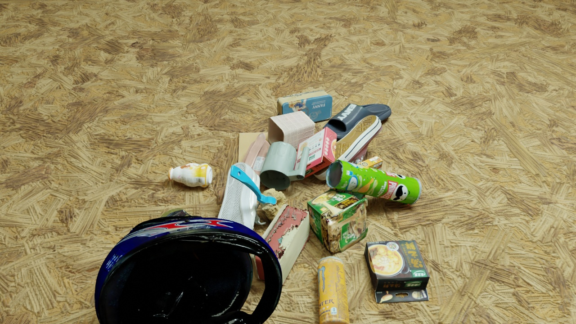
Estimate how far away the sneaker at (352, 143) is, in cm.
113.3
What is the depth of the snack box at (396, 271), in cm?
88.6
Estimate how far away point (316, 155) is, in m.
1.082
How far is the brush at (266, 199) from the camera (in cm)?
92.8
